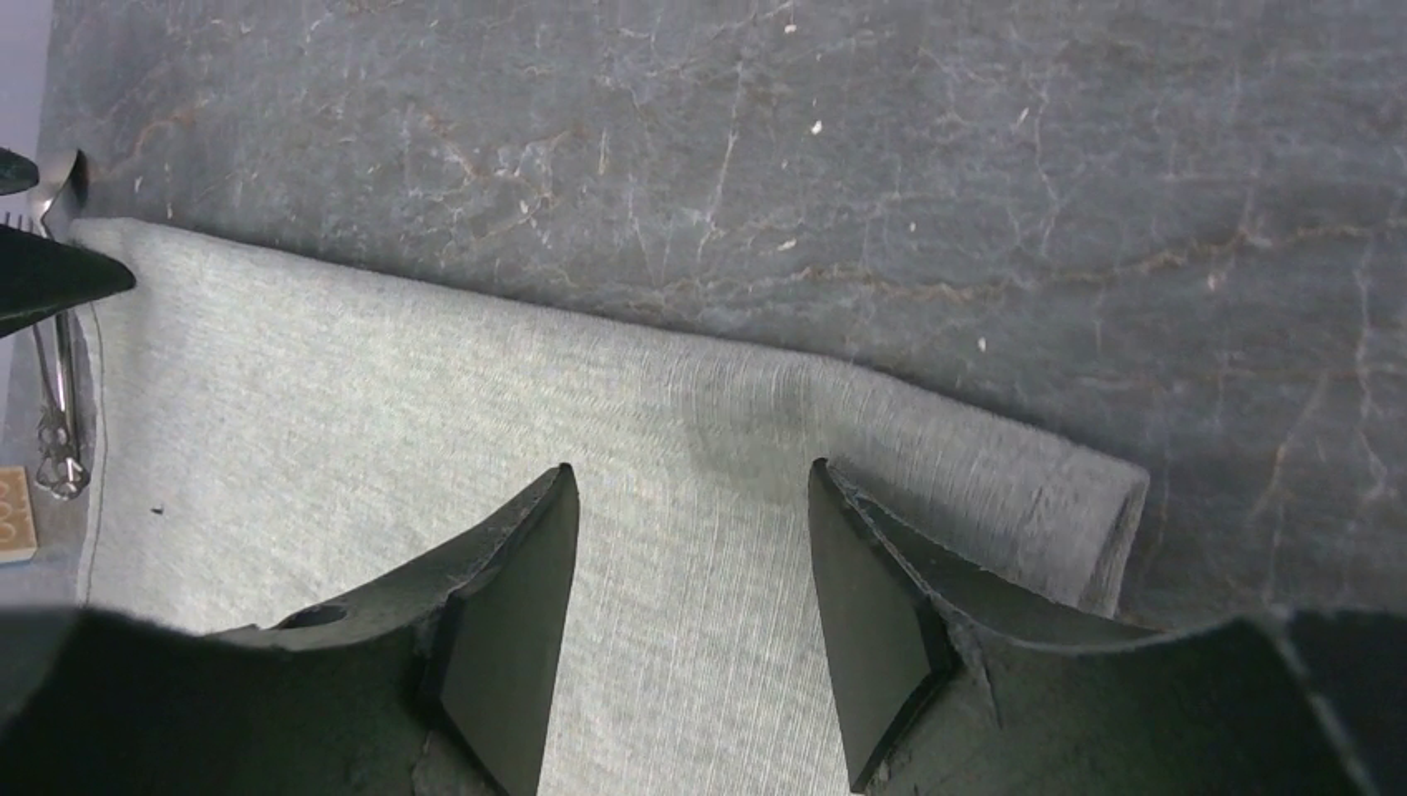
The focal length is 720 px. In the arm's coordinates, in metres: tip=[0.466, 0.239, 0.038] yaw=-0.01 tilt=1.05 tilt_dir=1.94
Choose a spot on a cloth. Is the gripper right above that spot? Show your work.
Cloth: at (339, 402)
Spot straight below the gripper: (747, 475)
Error right in the image ≈ -0.182 m
Error up in the image ≈ 0.022 m
Image right, in the arm's axes = (cos(yaw), sin(yaw)) = (cos(-0.01), sin(-0.01)) = (1.000, -0.010)
Image up, in the arm's axes = (-sin(yaw), cos(yaw)) = (0.010, 1.000)
Move = error right * image right + error up * image up = -0.182 * (1.000, -0.010) + 0.022 * (0.010, 1.000) = (-0.182, 0.024) m
Target = tip + move = (0.466, 0.239) + (-0.182, 0.024) = (0.284, 0.263) m
Distance to move = sqrt((-0.182)^2 + 0.024^2) = 0.184 m
Lined up (within 0.02 m)? 0.184 >= 0.02, so no
